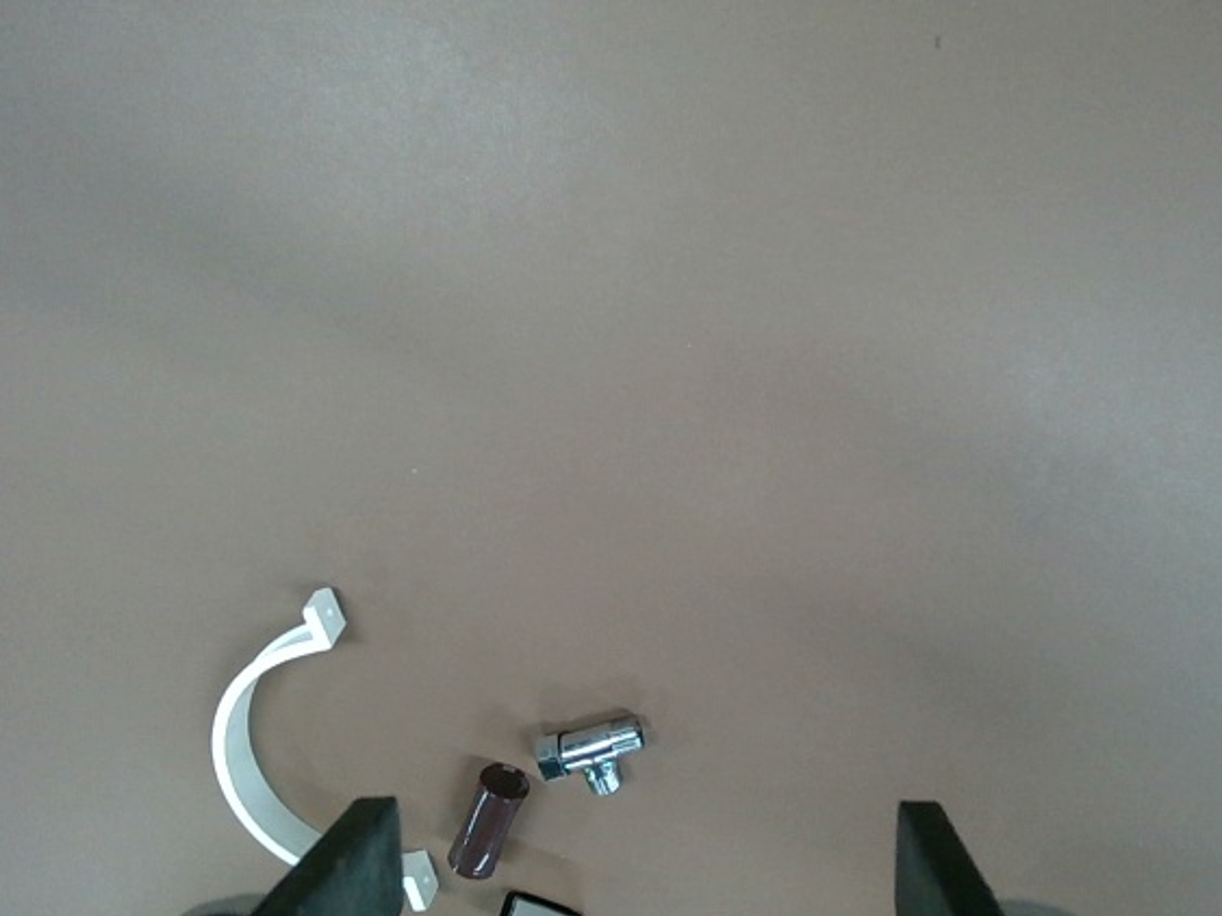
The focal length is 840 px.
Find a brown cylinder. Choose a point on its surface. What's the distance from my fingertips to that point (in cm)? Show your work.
Where the fingertips would meet: at (648, 848), depth ≈ 16.4 cm
Brown cylinder: at (504, 786), depth ≈ 47.1 cm
Ahead = object depth − fingertip depth = 47.1 − 16.4 = 30.7 cm
Right of the fingertips ≈ -10.0 cm
Down from the fingertips ≈ 8.2 cm
Straight-line distance = √(ahead² + right² + down²) = √(30.7² + (-10.0)² + 8.2²) = 33.3 cm
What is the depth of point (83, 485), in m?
0.434
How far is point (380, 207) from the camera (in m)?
0.392
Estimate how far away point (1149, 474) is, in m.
0.429
